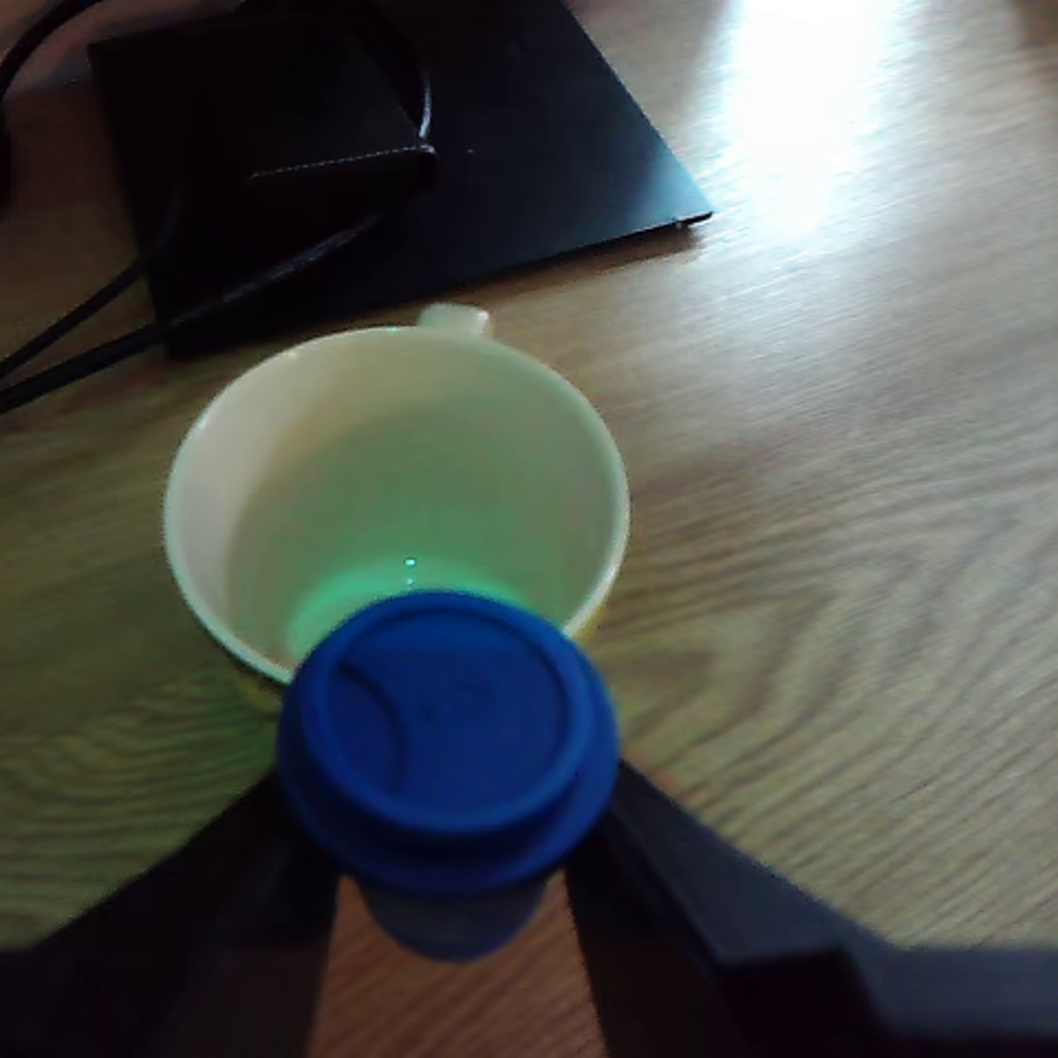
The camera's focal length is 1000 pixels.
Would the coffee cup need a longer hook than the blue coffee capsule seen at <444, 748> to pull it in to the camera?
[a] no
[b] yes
b

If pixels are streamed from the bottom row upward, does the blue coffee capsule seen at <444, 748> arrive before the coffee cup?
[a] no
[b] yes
b

